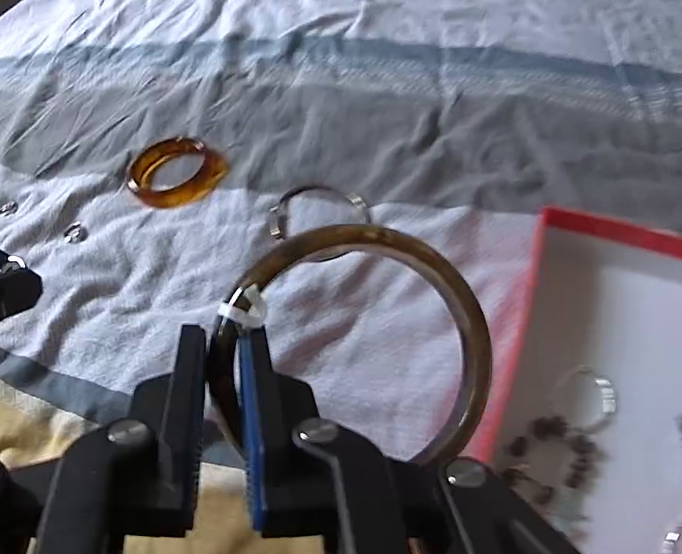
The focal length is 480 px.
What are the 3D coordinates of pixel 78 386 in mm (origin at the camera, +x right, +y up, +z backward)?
(-157, -73, -261)

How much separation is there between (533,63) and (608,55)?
0.381 ft

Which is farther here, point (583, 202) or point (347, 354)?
point (583, 202)

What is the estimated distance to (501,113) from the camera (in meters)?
0.402

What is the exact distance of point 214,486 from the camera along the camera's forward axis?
0.227 meters

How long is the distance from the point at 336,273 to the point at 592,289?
0.565 ft

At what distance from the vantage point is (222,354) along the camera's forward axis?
115 millimetres

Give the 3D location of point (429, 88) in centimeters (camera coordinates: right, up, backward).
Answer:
(9.2, 17.6, -43.5)

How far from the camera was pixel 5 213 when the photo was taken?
0.359 metres

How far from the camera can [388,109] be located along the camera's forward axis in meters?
0.416

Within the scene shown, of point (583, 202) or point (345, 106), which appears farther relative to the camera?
point (345, 106)

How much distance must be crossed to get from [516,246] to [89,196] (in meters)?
0.340

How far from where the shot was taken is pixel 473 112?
407mm

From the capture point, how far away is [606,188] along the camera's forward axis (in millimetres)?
338

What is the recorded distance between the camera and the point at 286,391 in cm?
9.8

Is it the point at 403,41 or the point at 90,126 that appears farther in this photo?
the point at 403,41

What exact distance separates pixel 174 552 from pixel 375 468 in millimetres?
184

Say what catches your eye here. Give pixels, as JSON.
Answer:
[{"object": "brown bangle", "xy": [458, 304]}]
